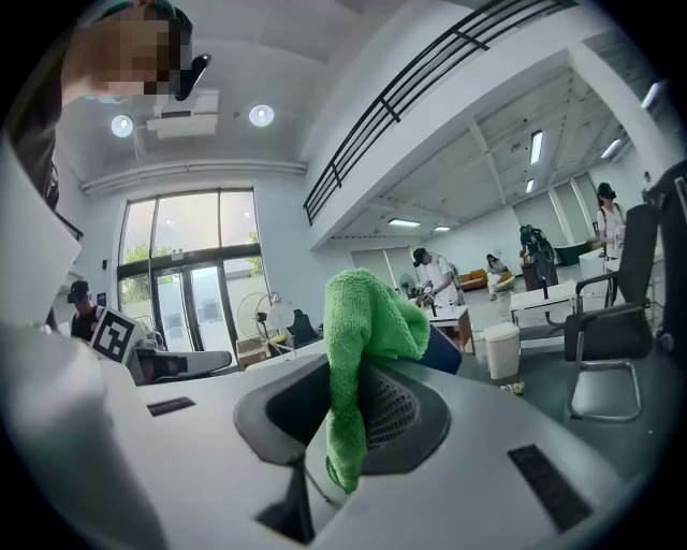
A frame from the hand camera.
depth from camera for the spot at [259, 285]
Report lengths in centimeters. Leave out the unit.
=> 344.1
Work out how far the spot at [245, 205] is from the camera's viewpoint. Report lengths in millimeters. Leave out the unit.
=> 3583
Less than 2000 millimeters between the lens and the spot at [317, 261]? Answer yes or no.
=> no
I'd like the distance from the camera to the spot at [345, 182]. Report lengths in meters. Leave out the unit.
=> 2.704
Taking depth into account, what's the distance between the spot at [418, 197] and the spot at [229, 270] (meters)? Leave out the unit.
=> 4.424
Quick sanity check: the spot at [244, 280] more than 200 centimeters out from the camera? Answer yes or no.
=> yes
